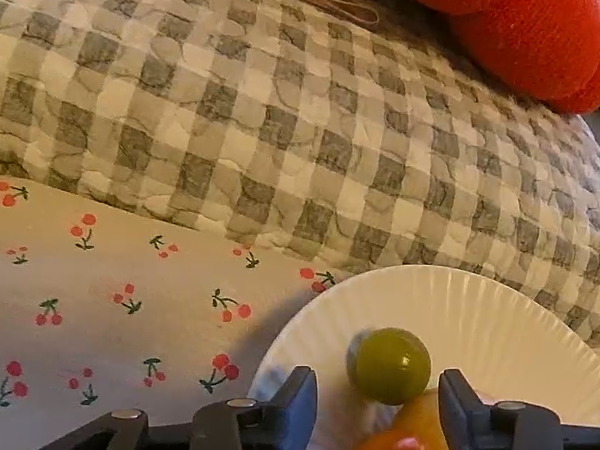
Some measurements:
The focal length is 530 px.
[request] Does the green tomato at pixel (x=388, y=364) have a width larger than 0.064 metres?
A: No
B: Yes
[reply] A
[request] right or left: where does the white paper plate at pixel (x=479, y=326) have to go to get to the green tomato at pixel (x=388, y=364)?
A: right
B: left
[reply] B
